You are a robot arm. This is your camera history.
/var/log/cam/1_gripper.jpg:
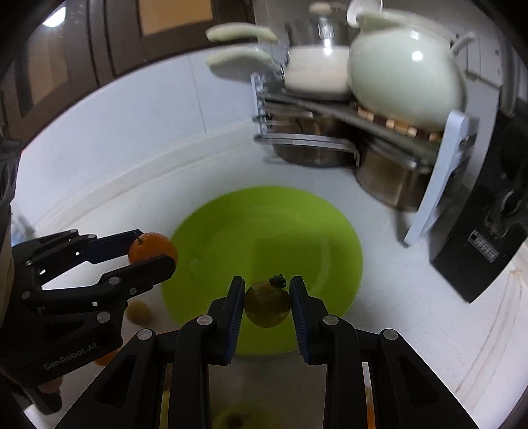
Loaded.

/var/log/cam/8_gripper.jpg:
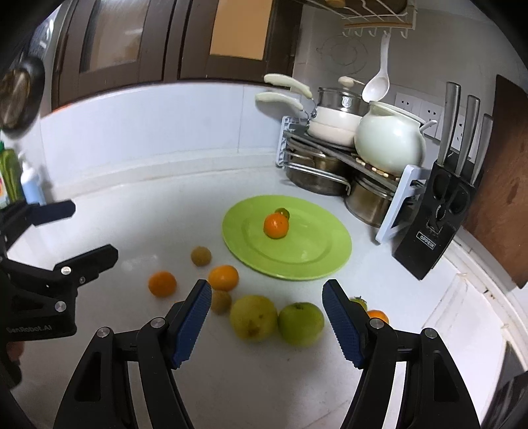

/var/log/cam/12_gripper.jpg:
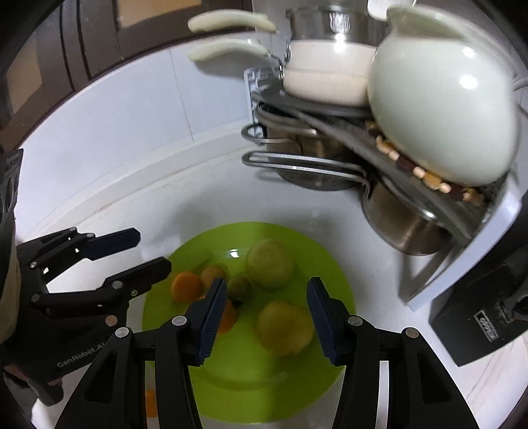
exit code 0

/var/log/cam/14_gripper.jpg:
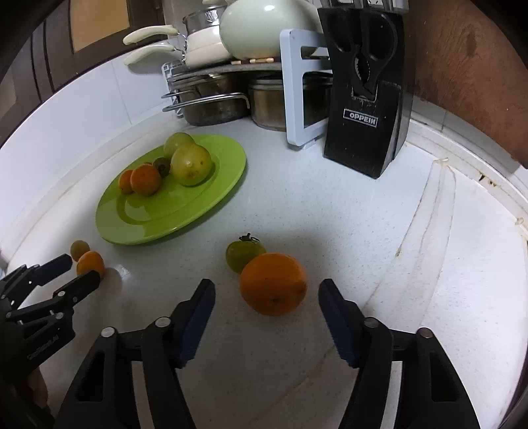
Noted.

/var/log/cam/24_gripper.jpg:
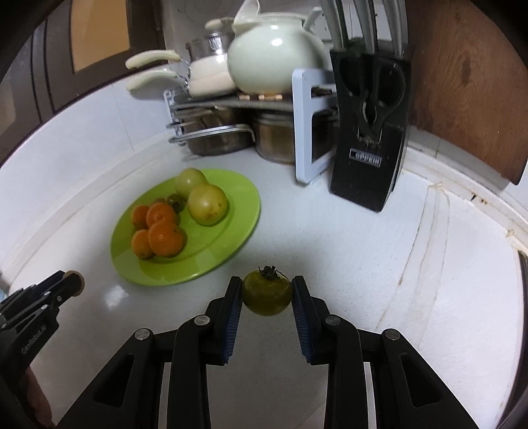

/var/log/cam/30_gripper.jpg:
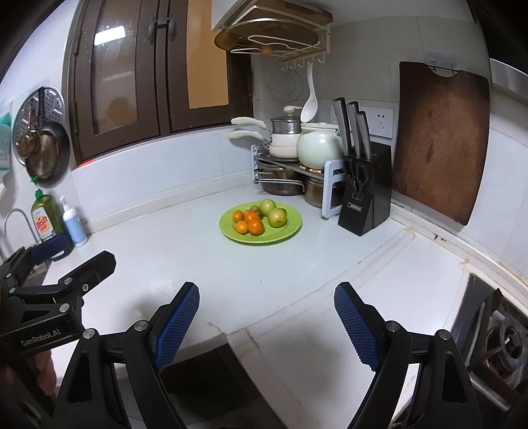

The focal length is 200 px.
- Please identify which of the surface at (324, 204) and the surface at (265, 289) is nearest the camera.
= surface at (265, 289)
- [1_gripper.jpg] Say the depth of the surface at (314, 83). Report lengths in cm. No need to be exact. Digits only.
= 25
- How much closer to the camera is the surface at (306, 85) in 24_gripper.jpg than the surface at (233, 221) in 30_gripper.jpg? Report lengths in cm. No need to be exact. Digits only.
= 37
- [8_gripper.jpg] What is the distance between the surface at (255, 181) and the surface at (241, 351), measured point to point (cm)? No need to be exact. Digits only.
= 42
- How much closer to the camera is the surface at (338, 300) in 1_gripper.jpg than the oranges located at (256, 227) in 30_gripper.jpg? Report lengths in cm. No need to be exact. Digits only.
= 32
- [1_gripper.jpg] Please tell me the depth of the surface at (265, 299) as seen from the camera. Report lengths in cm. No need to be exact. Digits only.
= 11
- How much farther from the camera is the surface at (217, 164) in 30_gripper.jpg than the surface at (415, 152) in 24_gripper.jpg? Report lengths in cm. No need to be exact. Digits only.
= 46
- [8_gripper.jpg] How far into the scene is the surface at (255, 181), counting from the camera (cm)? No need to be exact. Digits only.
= 52
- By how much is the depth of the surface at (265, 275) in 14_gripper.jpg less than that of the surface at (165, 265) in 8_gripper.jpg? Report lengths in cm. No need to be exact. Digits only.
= 15
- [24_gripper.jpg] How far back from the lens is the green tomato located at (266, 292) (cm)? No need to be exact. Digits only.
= 10
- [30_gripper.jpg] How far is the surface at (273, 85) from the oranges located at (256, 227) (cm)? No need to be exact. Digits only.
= 59
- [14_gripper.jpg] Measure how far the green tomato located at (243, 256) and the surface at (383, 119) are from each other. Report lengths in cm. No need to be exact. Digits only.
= 20
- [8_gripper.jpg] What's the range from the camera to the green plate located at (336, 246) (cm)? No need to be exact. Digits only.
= 32
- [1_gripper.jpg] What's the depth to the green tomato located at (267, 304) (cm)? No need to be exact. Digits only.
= 11
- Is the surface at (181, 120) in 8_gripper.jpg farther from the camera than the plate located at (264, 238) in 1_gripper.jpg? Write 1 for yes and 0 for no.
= 1
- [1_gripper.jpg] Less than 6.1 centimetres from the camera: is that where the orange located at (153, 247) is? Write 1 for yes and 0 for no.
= 0
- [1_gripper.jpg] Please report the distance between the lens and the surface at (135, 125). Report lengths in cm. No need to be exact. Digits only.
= 33
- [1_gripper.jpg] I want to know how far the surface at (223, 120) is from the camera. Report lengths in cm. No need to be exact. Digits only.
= 42
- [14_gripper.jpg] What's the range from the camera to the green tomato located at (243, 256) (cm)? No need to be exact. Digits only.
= 14
